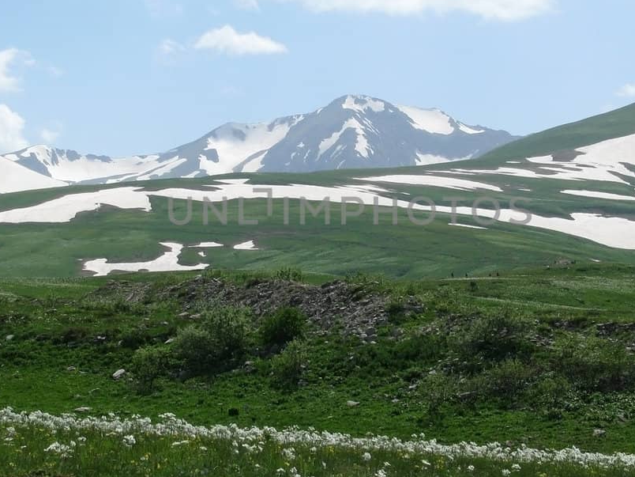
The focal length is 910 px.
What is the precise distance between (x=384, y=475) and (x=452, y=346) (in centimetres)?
2440

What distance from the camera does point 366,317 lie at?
1771 inches

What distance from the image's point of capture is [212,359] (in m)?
42.0

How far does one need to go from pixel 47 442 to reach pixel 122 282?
55.4m

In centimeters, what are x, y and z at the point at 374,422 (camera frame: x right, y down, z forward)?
(219, 696, 3459)

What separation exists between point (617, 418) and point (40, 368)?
84.3ft

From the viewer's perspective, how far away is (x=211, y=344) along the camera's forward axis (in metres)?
41.6

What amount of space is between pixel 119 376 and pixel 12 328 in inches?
402

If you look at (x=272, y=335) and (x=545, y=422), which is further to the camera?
(x=272, y=335)

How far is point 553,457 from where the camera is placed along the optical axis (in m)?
22.6

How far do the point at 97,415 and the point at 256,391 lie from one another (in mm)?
6952

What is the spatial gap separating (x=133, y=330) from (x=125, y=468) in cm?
3103

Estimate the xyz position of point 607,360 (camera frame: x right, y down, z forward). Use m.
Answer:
(11.85, 4.98, 36.80)

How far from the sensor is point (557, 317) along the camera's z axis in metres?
46.1

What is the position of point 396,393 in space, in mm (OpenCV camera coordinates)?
(3291, 6398, 37567)

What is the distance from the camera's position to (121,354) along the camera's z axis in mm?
43482

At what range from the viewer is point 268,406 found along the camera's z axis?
36.9m

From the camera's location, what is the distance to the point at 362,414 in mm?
35505

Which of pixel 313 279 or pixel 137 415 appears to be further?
pixel 313 279

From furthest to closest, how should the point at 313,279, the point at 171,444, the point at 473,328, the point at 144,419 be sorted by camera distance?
the point at 313,279
the point at 473,328
the point at 144,419
the point at 171,444

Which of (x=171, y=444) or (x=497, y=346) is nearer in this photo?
(x=171, y=444)

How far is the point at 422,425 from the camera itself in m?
34.2

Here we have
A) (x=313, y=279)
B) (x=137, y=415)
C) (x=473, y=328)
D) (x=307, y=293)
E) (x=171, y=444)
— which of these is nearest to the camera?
(x=171, y=444)
